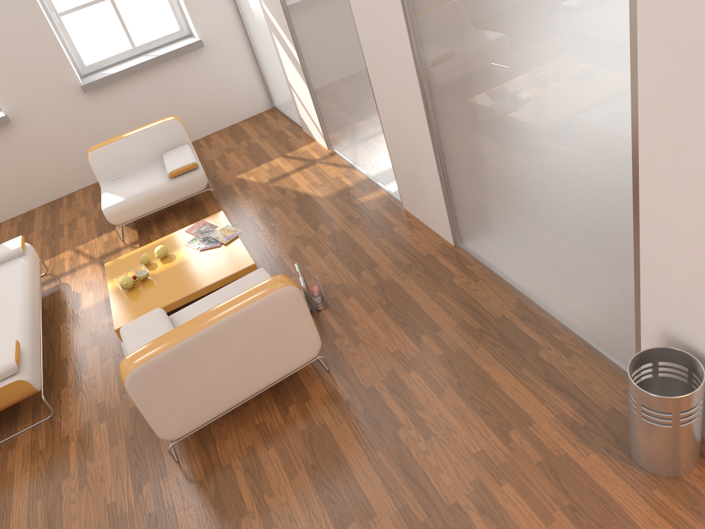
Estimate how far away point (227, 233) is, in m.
4.576
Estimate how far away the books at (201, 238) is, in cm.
464.4
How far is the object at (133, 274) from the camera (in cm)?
437.3
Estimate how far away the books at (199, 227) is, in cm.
478.5
